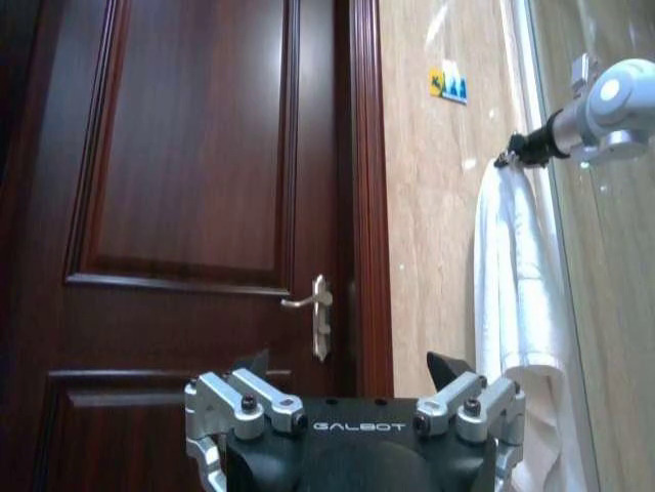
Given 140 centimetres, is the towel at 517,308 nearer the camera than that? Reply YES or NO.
YES
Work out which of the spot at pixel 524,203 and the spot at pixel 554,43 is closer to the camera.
the spot at pixel 524,203
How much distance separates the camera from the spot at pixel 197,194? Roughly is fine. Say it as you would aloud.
seventy-two centimetres
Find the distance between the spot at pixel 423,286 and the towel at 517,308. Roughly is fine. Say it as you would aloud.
nineteen centimetres
